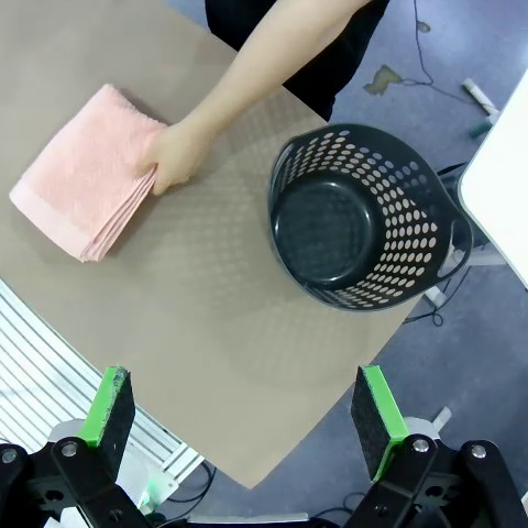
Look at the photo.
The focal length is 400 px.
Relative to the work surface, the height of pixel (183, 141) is 11.9 cm.
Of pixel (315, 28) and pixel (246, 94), pixel (246, 94) is lower.
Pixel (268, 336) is 0.0 cm above the work surface.
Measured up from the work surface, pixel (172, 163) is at 9.4 cm.
